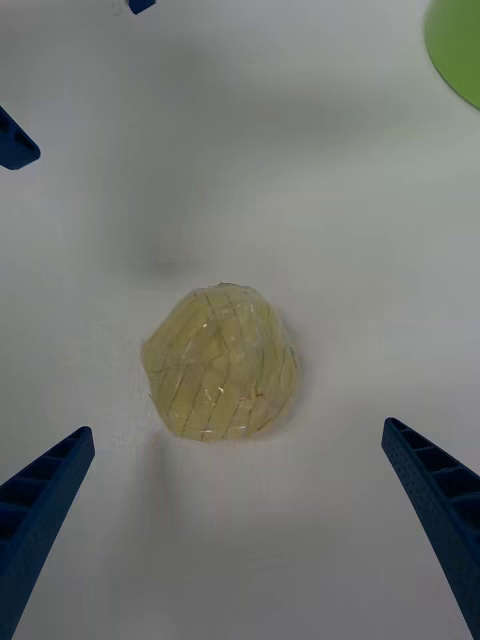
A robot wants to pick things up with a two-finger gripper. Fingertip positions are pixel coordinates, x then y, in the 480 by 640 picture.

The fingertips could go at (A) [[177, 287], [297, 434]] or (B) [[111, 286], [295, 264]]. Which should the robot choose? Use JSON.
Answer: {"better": "A", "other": "misses"}

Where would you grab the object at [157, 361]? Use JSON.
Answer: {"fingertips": [[119, 383], [316, 350]]}

